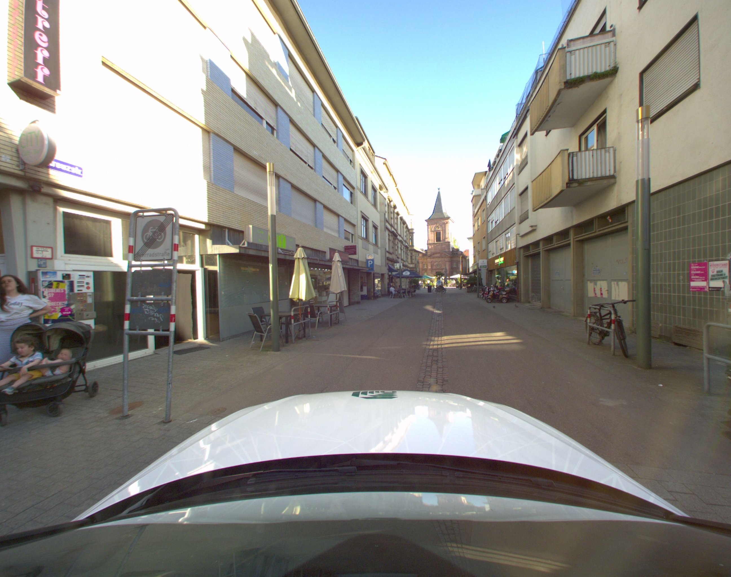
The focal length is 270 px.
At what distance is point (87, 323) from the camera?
3903 millimetres

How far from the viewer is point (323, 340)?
767cm

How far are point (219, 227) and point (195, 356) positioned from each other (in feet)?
12.2

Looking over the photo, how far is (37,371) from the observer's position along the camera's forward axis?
3.42m

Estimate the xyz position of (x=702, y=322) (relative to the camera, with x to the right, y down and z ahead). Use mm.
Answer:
(4447, 474, 3669)

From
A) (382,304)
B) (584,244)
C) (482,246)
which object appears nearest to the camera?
(584,244)

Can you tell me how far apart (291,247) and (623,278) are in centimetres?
1117

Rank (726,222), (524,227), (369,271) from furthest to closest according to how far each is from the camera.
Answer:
(369,271) > (524,227) > (726,222)

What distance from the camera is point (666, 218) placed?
258 inches

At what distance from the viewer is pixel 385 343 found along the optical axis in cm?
714

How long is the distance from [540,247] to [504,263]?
7.71 m

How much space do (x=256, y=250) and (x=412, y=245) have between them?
52.2m

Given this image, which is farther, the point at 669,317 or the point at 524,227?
the point at 524,227

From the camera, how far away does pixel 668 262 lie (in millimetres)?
6509

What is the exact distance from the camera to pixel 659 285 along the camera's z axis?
6787 mm

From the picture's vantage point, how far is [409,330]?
909cm

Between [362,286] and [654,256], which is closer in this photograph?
[654,256]

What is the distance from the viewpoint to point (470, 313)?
13741mm

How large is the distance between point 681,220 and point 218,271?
37.1 ft

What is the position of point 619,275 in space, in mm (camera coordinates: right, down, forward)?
(8151, -354, 8950)

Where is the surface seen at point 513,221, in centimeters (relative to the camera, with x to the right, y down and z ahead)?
(1025, -461, 1961)

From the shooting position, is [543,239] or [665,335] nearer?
[665,335]

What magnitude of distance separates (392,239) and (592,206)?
91.3ft
